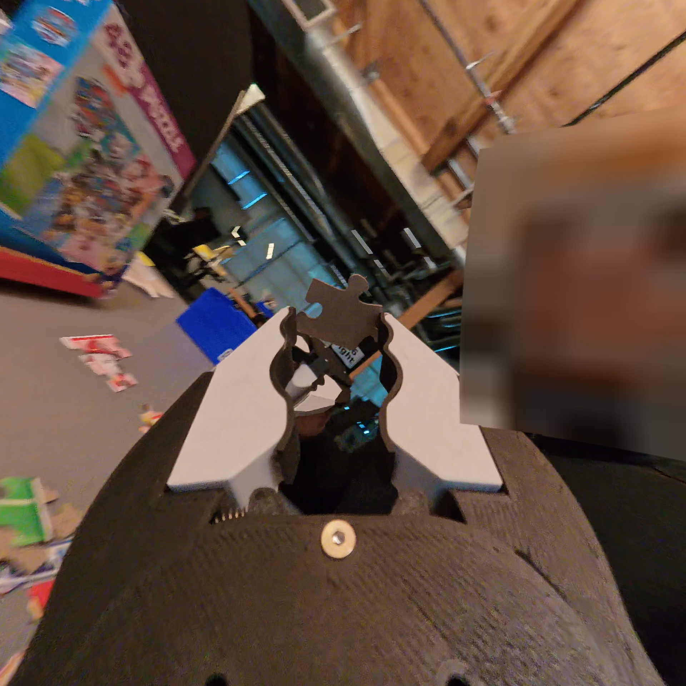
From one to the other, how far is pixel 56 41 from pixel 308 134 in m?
5.242

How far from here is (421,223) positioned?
289.7cm

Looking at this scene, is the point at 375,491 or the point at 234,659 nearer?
the point at 234,659

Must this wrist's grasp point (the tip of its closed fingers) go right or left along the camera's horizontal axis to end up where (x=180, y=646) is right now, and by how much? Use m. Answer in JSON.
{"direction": "left", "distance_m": 0.022}

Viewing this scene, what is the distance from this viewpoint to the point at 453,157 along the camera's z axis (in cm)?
310.8

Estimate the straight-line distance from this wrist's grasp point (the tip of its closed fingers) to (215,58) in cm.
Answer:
48.9

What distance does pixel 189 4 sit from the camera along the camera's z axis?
32.2 cm

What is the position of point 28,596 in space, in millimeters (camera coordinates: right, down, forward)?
(-133, 107, 121)

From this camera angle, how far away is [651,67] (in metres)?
1.704

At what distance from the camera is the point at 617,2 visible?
1628 millimetres

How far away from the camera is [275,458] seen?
68 millimetres

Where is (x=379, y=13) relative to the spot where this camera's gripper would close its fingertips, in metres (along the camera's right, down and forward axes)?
(0.328, -2.934, 2.422)

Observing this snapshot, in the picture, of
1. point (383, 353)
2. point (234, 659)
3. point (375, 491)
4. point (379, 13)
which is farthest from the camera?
point (379, 13)

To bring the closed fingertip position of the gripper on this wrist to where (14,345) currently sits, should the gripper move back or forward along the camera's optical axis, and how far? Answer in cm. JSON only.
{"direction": "forward", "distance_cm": 5.5}

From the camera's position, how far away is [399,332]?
4.53 inches

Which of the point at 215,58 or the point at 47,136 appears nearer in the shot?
the point at 47,136

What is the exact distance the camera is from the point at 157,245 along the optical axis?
2.227 meters

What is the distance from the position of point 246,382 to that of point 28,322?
0.272 meters

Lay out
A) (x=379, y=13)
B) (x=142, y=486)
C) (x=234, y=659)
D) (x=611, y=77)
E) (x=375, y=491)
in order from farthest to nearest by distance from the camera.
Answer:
(x=379, y=13)
(x=611, y=77)
(x=375, y=491)
(x=142, y=486)
(x=234, y=659)

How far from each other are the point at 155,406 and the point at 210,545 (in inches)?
12.46

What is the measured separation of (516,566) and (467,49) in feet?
11.426

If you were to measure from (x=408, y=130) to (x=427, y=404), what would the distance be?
4033 millimetres

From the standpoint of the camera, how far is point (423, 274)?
11.452 ft

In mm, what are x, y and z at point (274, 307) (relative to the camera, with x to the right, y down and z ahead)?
(-697, -360, 2915)

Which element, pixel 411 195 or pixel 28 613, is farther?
pixel 411 195

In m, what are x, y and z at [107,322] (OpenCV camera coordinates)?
(-0.285, -0.025, 0.347)

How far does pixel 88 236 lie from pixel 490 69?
278.7 centimetres
